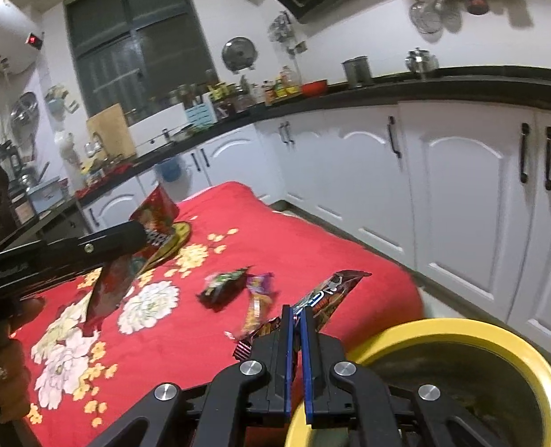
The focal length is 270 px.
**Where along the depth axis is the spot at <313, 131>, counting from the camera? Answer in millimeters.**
1121

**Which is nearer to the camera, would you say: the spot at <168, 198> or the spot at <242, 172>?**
spot at <168, 198>

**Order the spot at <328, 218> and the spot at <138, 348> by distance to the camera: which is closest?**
spot at <138, 348>

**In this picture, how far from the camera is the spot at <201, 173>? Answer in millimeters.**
1657

